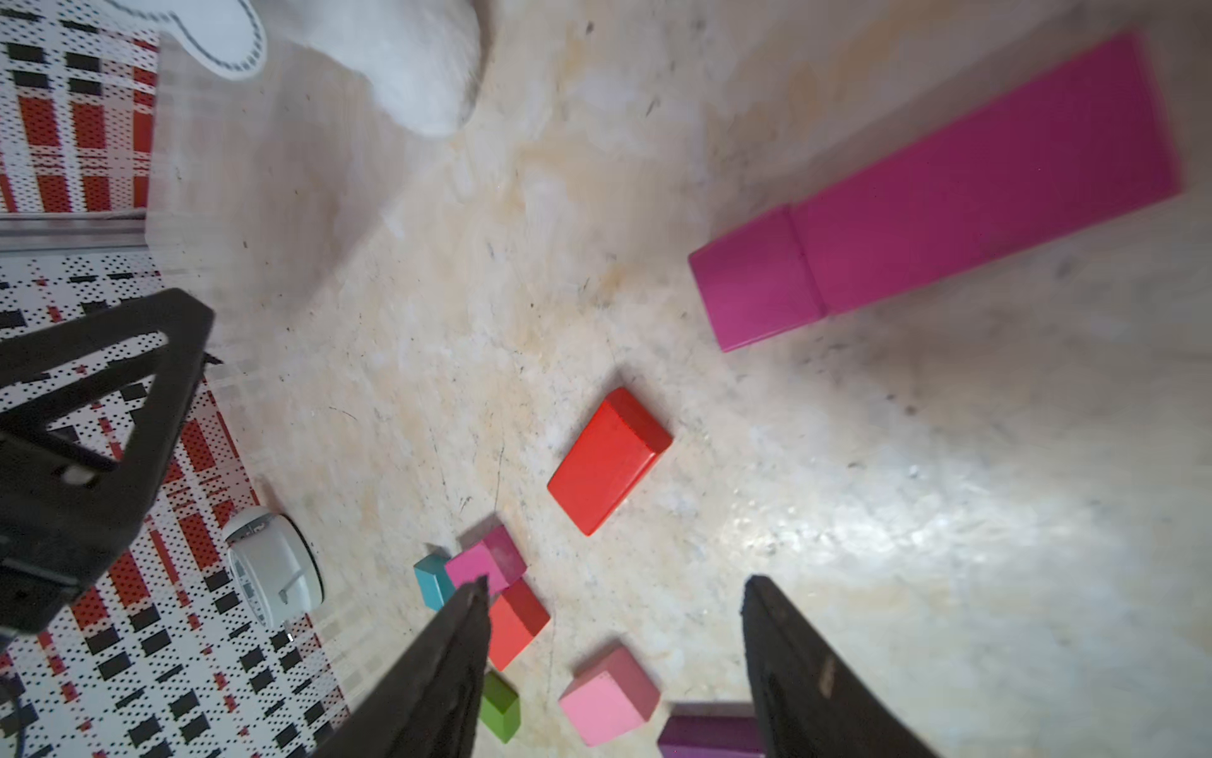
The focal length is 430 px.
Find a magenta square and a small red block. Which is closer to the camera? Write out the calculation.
Magenta square: pixel (751, 270), depth ≈ 12.1 cm
Small red block: pixel (519, 617), depth ≈ 24.1 cm
Comparison: 12.1 < 24.1
Answer: magenta square
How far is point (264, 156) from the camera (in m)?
0.316
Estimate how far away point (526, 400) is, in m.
0.212
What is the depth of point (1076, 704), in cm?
11.4
